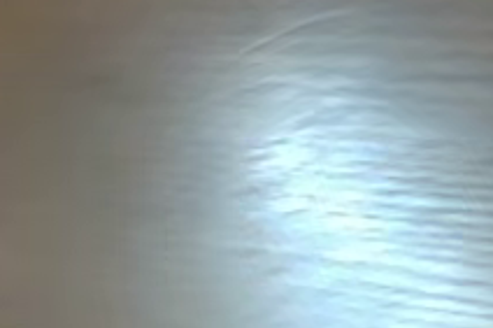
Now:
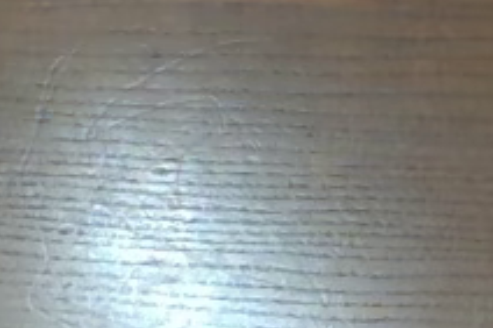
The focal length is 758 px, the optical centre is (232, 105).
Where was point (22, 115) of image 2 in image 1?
[118, 89]
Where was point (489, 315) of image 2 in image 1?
out of view
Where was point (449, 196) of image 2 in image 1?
out of view
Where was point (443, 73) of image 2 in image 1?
out of view
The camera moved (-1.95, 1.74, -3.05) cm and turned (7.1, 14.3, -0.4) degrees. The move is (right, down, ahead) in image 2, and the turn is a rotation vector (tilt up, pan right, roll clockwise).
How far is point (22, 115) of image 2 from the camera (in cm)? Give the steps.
In image 1: (118, 89)
Lens distortion: small
With the camera's turn undone = (118, 89) rotated by (-7.1, -14.3, 0.4) degrees = (-89, 184)
Parallax in x = -89 - 22 = -111 px
Pixels from centre = -89 - 232 = -321 px
Depth = (focal length × move right - pixels from centre × move ahead) / parallax = (758 × (-1.95) - (-321) × (-3.05)) / (-111) = (-1478.1 - 979.05) / (-111) = -2457.15 / (-111) = 22.1 cm
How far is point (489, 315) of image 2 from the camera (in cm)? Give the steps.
In image 1: out of view, so can't triangulate
Depth ≈ 22.9 cm
